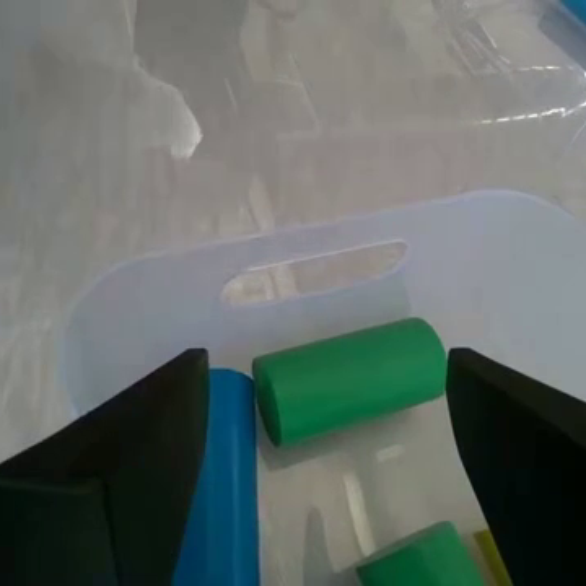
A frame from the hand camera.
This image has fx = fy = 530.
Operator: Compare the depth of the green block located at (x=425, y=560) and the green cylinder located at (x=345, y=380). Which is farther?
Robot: The green cylinder is the more distant one.
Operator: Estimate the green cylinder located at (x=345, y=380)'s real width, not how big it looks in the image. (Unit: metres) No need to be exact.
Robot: roughly 0.03 metres
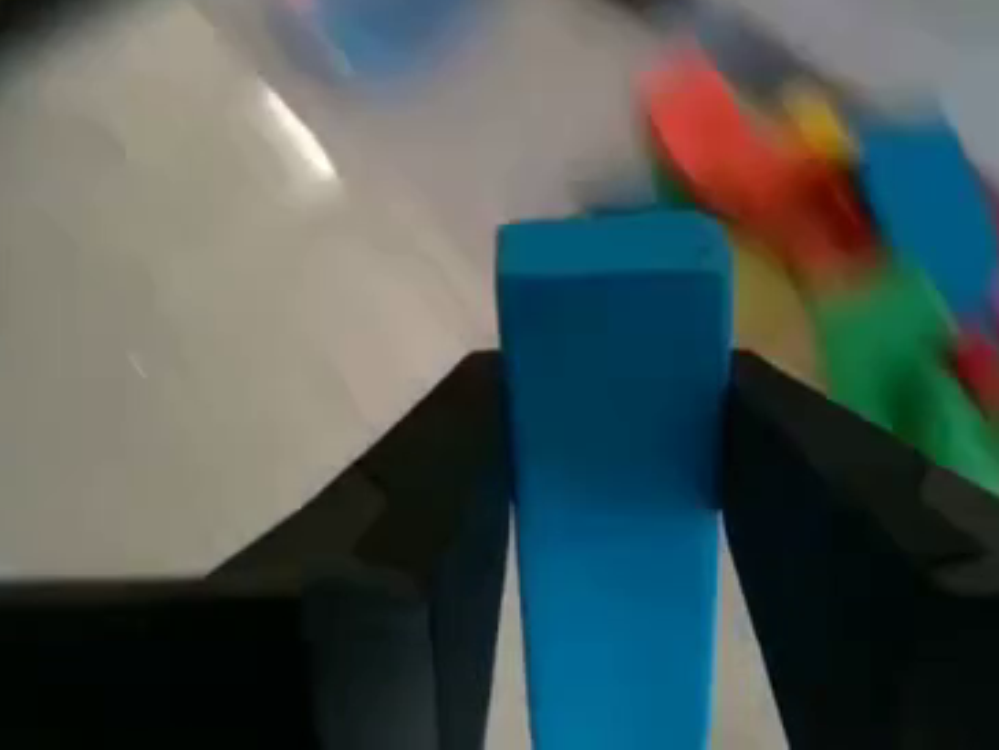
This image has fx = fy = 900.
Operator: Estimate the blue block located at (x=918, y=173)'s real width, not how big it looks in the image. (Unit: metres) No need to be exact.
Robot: roughly 0.03 metres
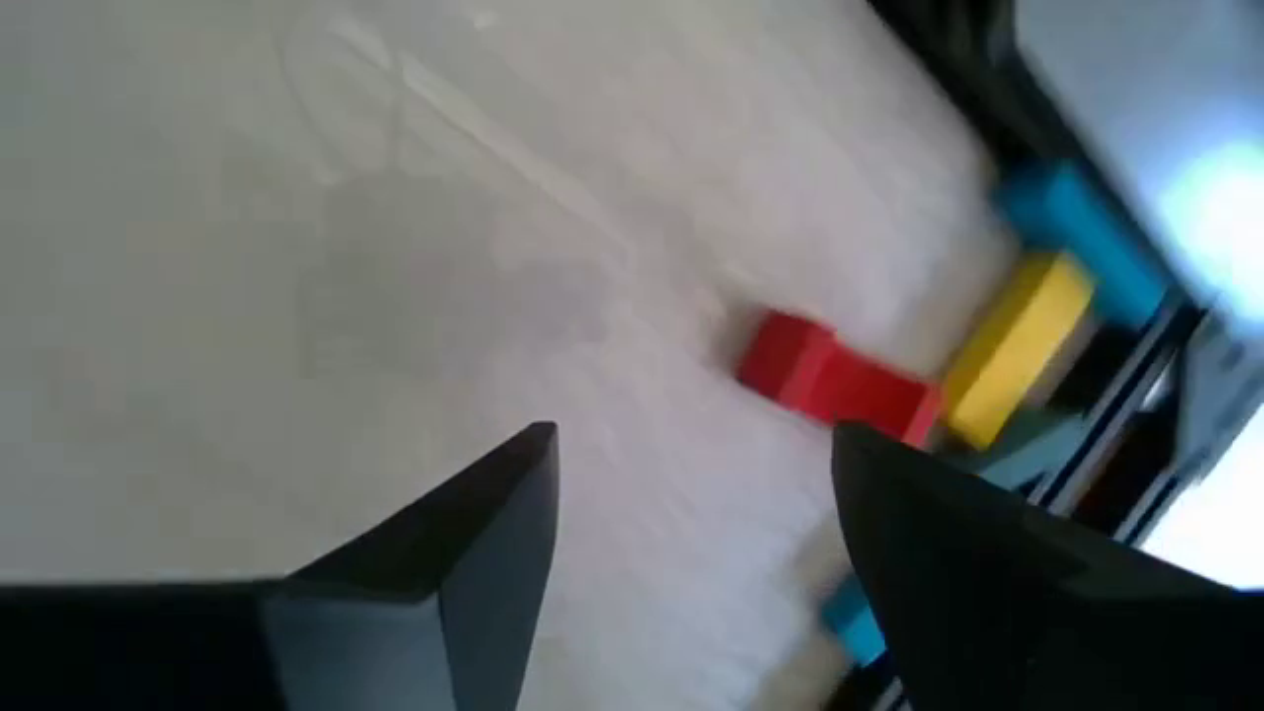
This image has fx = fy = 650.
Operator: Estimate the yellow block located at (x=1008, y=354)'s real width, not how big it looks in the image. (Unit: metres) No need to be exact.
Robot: roughly 0.03 metres
